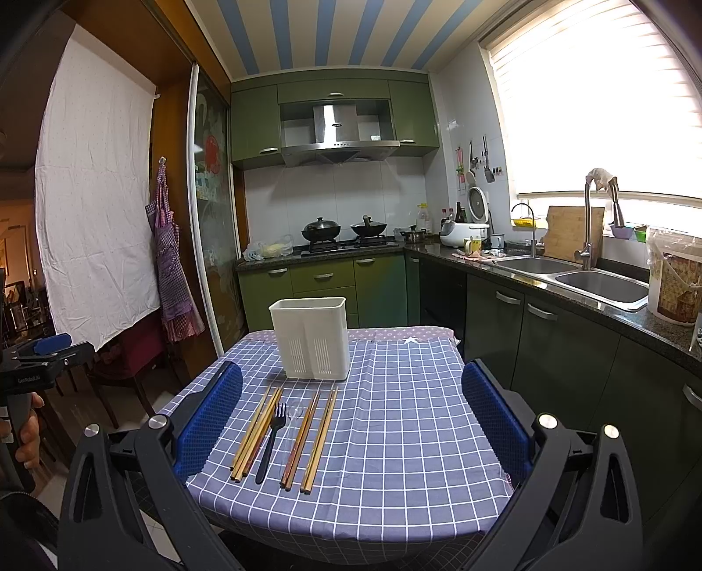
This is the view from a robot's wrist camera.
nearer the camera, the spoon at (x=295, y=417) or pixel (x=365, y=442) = pixel (x=365, y=442)
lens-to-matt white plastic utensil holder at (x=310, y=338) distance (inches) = 20.0
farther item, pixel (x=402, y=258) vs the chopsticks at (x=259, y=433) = pixel (x=402, y=258)
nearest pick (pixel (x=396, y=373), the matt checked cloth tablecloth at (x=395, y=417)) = matt checked cloth tablecloth at (x=395, y=417)
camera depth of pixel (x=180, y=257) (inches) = 51.8
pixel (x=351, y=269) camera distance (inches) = 79.1
